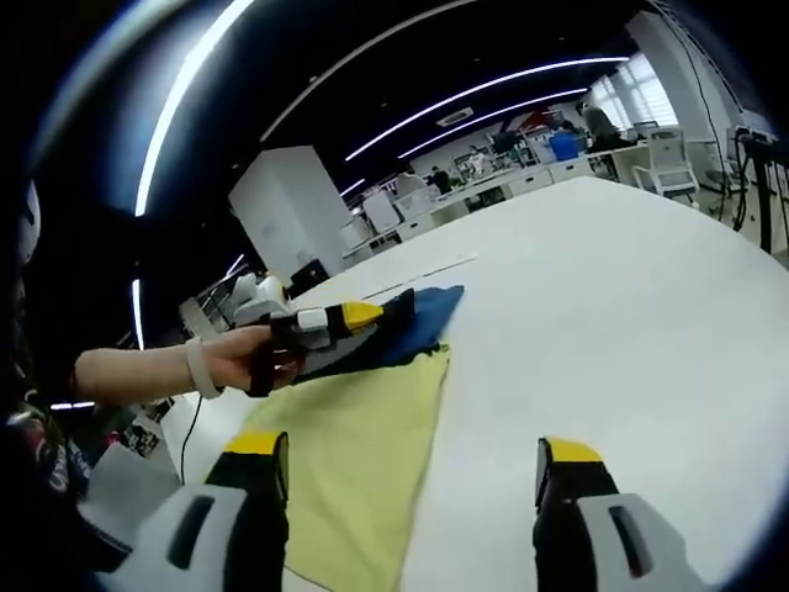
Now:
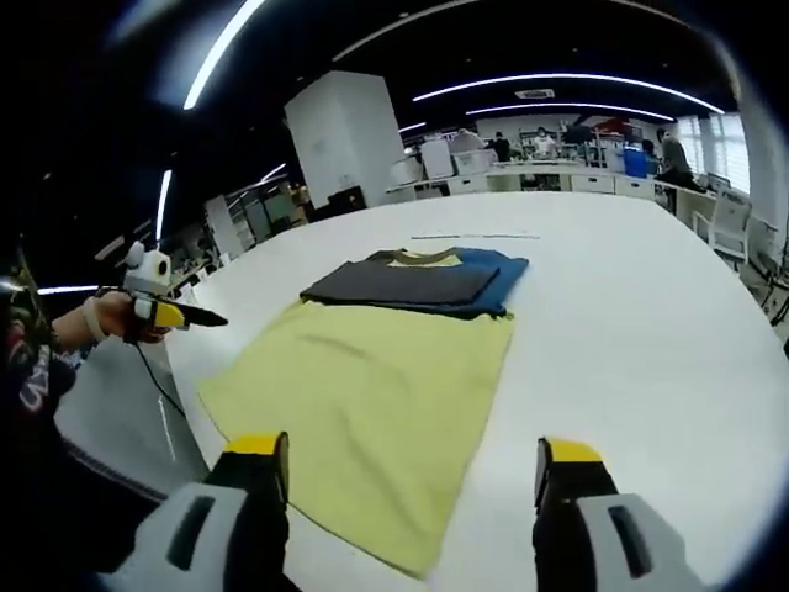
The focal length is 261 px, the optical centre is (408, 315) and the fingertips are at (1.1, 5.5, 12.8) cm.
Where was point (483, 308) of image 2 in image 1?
[420, 348]
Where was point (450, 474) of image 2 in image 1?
[397, 513]
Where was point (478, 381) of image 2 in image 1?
[418, 420]
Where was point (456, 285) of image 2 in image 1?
[394, 334]
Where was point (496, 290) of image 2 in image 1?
[432, 326]
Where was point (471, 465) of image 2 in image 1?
[419, 502]
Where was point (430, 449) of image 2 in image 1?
[378, 493]
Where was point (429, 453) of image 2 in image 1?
[377, 497]
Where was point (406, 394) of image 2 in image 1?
[355, 448]
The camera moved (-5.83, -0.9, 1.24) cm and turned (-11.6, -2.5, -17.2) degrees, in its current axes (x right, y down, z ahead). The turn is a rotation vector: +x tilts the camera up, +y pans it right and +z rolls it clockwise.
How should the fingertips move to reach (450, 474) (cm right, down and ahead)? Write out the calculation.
In image 1: (397, 513)
Lens distortion: too large to triangulate
Depth ~ 13.6 cm
Right of the camera ~ 2.6 cm
Down from the camera ~ 9.6 cm
Offset = (right, down, depth) - fingertips = (2.6, 9.6, 13.6) - (1.1, 5.5, 12.8) = (1.5, 4.1, 0.8) cm
Is that point where the fingertips would close? no
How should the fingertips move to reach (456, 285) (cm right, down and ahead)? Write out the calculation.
In image 1: (394, 334)
Lens distortion: small
With the camera's turn undone = (394, 334) rotated by (11.6, 2.5, 17.2) degrees = (408, 278)
Parallax in x = 408 - 456 = -48 px
Pixels from centre = 408 - 408 = 0 px
Depth = (focal length * move right - pixels from centre * move ahead) / parallax = (261 * (-5.83) - 0 * 1.24) / (-48) = (-1521.63 - 0) / (-48) = -1521.63 / (-48) = 31.7 cm
Right of the camera ~ 6.0 cm
Down from the camera ~ -3.8 cm
Offset = (right, down, depth) - fingertips = (6.0, -3.8, 31.7) - (1.1, 5.5, 12.8) = (4.9, -9.3, 18.9) cm
Is that point where the fingertips would close? no
